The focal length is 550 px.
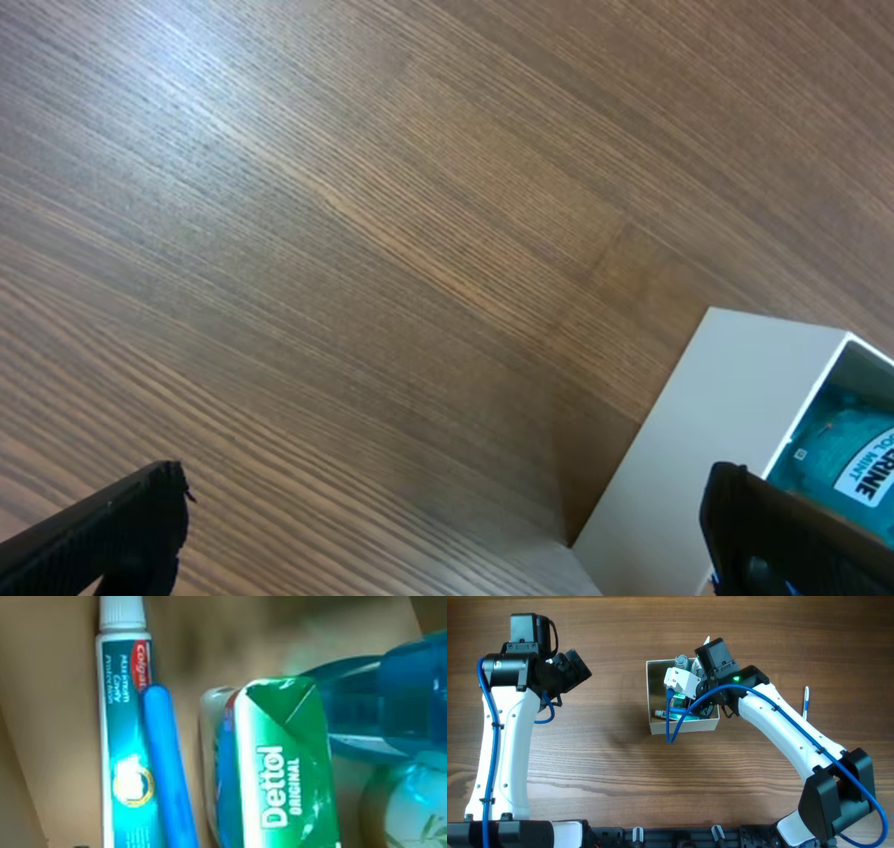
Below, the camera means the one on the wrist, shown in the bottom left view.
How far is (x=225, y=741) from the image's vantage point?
147mm

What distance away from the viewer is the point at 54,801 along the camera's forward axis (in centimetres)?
21.8

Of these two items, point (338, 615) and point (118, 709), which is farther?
point (338, 615)

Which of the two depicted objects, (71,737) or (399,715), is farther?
(71,737)

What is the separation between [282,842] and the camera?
5.45 inches

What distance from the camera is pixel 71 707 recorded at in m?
0.218

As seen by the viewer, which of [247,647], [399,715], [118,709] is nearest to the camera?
[399,715]

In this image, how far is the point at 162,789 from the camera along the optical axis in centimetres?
21.0

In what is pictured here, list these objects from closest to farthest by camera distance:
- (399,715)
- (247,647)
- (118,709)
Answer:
(399,715) → (118,709) → (247,647)

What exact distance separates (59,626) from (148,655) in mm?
40

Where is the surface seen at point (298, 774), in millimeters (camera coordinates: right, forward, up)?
(19, 139, -13)

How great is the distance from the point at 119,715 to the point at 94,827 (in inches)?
1.88

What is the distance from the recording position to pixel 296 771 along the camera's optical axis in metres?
0.139

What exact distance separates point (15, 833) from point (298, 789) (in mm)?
96

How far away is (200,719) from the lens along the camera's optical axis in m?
0.221

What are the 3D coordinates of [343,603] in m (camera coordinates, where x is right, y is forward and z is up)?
(0.052, 0.236, 0.052)

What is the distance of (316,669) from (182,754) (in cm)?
6.6

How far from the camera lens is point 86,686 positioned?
219mm

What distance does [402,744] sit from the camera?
124 millimetres

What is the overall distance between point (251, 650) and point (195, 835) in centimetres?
7.9

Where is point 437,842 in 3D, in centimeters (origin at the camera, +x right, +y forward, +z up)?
(6.5, 16.9, -3.6)

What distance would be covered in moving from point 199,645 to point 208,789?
60mm

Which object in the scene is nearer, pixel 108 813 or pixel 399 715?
pixel 399 715
